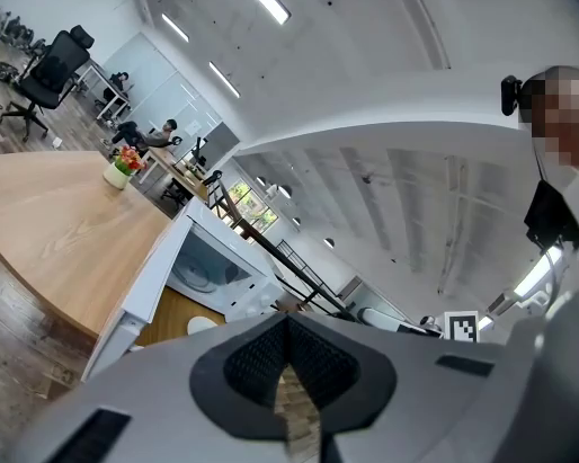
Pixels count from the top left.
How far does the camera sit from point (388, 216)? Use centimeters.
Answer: 395.4 cm
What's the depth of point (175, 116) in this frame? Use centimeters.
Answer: 350.9 cm
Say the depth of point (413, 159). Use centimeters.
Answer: 232.8 cm
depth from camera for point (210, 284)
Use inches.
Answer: 25.0 in
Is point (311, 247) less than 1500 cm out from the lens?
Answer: yes
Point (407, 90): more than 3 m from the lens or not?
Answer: no
